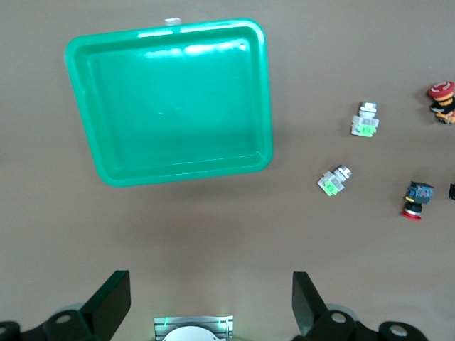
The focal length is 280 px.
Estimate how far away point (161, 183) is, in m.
0.557
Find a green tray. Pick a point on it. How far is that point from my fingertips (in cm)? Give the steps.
Where the fingertips would meet: at (212, 277), depth ≈ 16.4 cm
Green tray: at (173, 99), depth ≈ 50.2 cm
Ahead = object depth − fingertip depth = 50.2 − 16.4 = 33.8 cm
Right of the fingertips ≈ -9.3 cm
Down from the fingertips ≈ -19.8 cm
Straight-line distance = √(ahead² + right² + down²) = √(33.8² + (-9.3)² + (-19.8)²) = 40.3 cm
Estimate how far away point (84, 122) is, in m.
0.482
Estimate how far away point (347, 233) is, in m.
0.617
